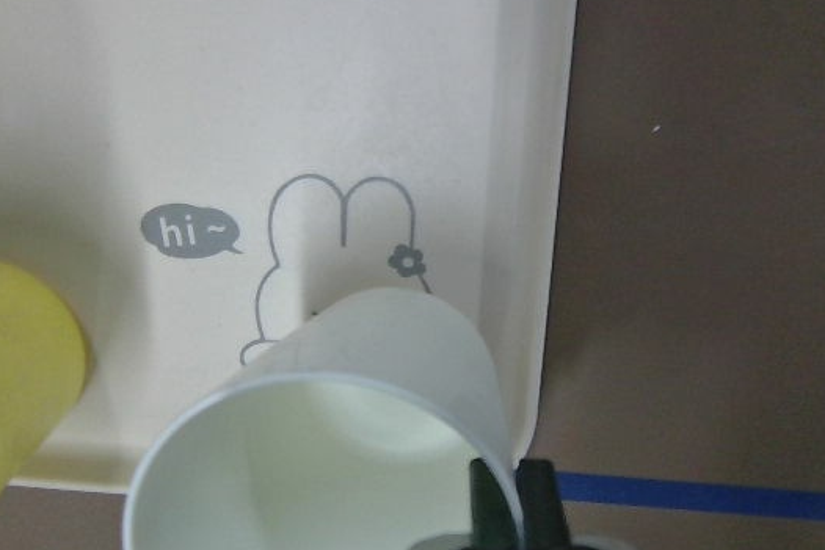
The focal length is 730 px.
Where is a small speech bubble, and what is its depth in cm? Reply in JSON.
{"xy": [184, 231], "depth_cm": 21.0}
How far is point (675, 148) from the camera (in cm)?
20.2
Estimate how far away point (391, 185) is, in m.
0.205
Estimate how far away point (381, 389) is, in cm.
13.4
